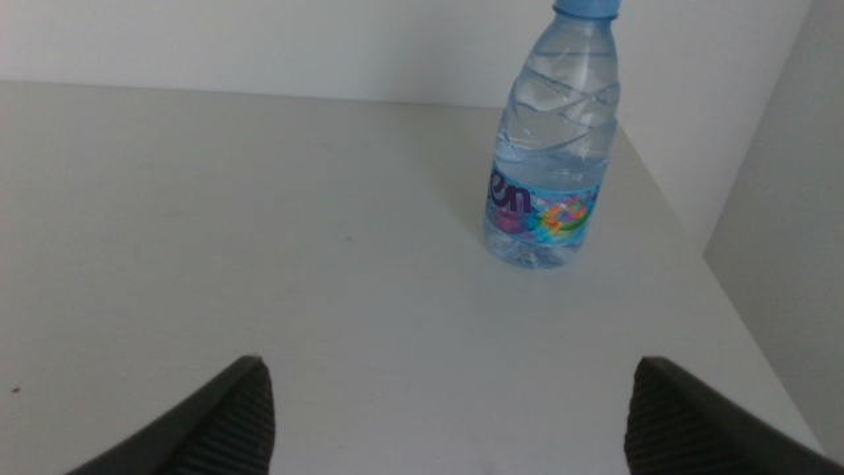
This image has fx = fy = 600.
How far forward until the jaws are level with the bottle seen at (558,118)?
The bottle seen at (558,118) is 21.8 centimeters ahead.

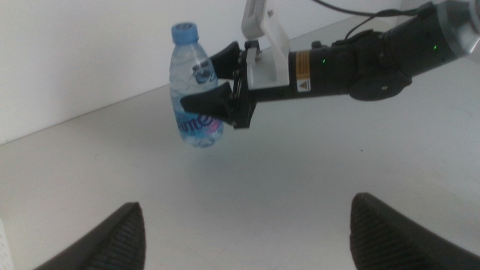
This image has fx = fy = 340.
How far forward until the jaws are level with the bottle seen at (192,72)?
The bottle seen at (192,72) is 29.0 centimeters ahead.

